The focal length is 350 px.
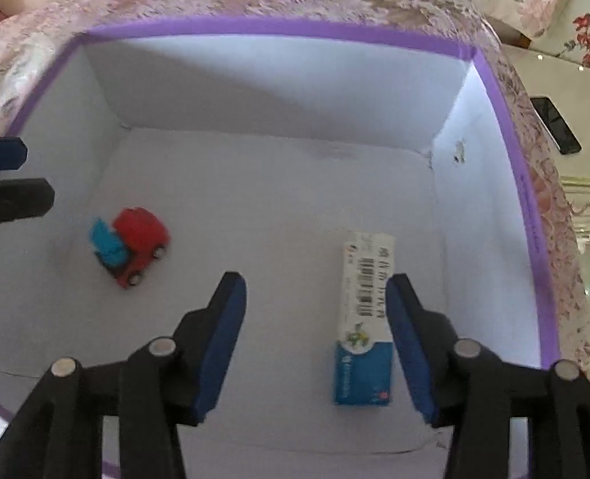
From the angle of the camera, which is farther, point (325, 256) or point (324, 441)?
point (325, 256)

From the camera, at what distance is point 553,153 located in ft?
1.92

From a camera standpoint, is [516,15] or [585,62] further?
[585,62]

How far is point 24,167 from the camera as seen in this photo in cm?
17.7

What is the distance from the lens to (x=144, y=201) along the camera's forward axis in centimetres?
26.4

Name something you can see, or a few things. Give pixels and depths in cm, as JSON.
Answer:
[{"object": "phone", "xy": [556, 125], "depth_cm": 61.2}, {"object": "carton", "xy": [365, 318], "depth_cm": 20.4}, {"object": "box", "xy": [283, 28], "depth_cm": 18.9}, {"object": "car", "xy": [131, 247], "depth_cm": 22.0}]

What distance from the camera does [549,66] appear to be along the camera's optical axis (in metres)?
0.71

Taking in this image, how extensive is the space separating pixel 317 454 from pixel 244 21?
27.5cm

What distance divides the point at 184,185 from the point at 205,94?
0.07 meters

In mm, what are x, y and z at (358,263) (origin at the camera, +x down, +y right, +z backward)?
(16, 40, -219)

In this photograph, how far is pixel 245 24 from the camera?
0.19 meters

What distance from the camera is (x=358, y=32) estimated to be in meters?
0.18

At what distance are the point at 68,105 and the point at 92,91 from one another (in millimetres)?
35

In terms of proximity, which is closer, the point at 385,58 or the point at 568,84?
the point at 385,58

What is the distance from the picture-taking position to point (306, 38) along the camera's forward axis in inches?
7.58

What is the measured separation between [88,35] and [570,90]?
1068 millimetres

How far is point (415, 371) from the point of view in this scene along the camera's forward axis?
0.267 ft

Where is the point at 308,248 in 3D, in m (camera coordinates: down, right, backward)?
(0.006, 0.009, -0.249)
